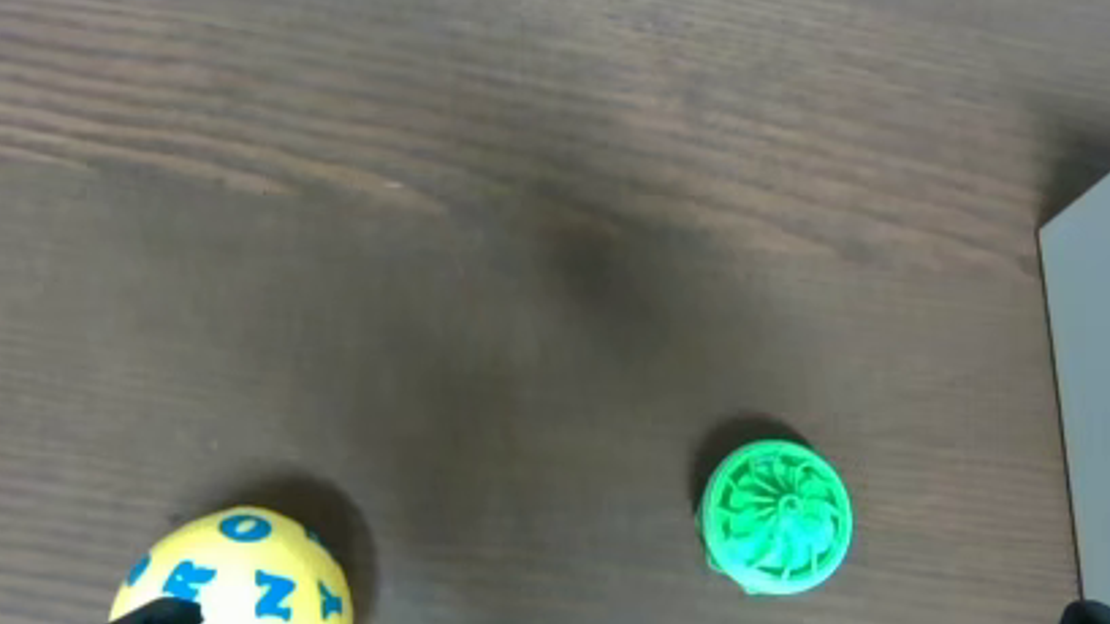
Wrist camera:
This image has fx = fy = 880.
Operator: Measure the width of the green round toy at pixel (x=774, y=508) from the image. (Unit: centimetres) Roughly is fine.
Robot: Approximately 5cm.
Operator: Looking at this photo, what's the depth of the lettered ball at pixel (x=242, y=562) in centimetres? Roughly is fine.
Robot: I'd say 24cm.
